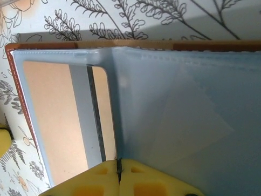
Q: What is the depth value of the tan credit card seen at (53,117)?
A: 11.2 cm
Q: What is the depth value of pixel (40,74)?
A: 10.5 cm
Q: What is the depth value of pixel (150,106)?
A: 7.8 cm
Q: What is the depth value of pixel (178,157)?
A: 7.9 cm
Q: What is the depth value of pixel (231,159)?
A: 6.9 cm
